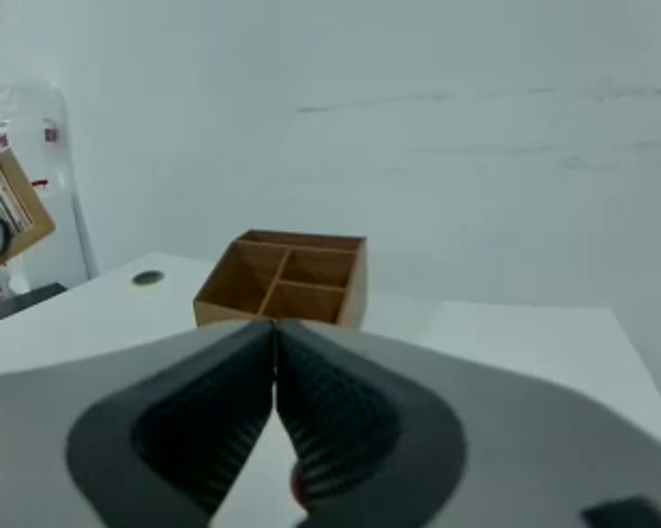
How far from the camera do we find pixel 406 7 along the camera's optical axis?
491 mm

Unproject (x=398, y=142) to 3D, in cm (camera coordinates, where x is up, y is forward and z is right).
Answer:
(23.2, 61.5, 14.1)

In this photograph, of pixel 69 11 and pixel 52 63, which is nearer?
pixel 69 11

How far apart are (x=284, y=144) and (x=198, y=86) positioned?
296 millimetres

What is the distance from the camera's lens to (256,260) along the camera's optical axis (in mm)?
481

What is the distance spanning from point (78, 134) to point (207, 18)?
0.779 meters

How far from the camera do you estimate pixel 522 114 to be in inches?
20.59

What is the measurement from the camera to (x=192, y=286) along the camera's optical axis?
58.1 cm

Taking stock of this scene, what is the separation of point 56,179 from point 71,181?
0.072 meters

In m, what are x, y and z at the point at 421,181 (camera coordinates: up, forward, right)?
(0.156, 0.634, 0.185)

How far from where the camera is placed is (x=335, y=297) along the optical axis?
401 mm

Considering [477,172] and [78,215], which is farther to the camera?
[78,215]

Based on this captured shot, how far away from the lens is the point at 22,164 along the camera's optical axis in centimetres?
88.9

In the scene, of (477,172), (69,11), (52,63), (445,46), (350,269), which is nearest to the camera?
(350,269)

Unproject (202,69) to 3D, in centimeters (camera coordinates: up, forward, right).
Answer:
(48.2, 67.1, -31.8)

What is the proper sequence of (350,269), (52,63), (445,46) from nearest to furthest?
(350,269)
(445,46)
(52,63)

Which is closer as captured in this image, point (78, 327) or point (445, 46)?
point (78, 327)

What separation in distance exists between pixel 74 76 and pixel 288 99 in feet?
3.167

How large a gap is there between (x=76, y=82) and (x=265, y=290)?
3.789 feet

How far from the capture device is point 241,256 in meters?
0.481

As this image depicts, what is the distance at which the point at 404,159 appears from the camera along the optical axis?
626mm

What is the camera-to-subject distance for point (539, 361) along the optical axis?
388mm

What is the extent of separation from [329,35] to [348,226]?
16.38 inches
